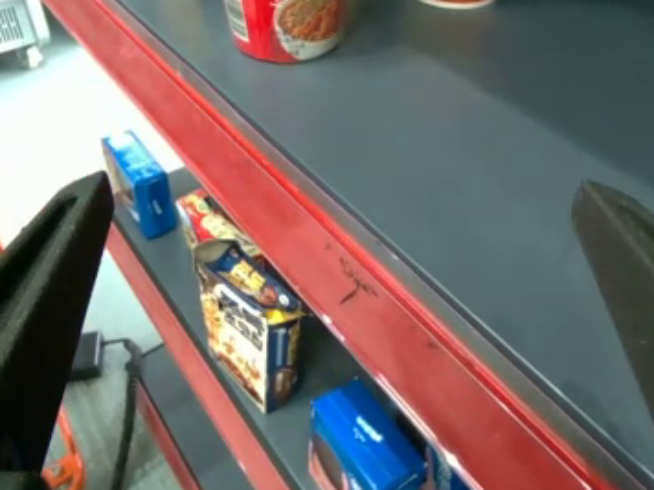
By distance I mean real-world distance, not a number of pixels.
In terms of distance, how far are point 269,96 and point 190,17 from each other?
11.7 centimetres

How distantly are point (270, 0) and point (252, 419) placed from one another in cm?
45.4

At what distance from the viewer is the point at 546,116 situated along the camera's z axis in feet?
1.13

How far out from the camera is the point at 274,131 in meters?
0.33

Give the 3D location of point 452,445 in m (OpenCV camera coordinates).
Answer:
(0.050, 0.080, 0.247)

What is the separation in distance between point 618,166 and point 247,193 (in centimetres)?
19.5

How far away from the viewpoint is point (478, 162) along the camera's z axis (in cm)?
31.4

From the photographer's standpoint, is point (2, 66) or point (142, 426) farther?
point (2, 66)

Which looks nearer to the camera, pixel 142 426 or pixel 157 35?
pixel 157 35

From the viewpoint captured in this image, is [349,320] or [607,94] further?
[607,94]

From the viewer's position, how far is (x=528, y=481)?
22.6 centimetres

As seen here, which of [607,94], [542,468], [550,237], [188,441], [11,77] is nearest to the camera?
[542,468]

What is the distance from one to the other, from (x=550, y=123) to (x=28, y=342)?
317mm

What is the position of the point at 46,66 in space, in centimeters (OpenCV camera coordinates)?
(-93.6, -59.6, 195.3)

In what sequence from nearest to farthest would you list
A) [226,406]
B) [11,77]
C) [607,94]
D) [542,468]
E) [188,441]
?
[542,468], [607,94], [226,406], [188,441], [11,77]

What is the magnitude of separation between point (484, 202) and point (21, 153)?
168.5 centimetres

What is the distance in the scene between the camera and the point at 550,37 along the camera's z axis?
0.41 metres

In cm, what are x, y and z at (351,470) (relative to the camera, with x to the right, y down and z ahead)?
(2.0, 18.7, 51.0)

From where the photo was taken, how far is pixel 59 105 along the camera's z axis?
1807mm

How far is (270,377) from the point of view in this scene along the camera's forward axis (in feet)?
2.04

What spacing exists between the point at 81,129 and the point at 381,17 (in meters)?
1.50

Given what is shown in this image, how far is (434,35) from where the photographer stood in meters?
0.40

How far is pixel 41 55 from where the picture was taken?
195.6cm
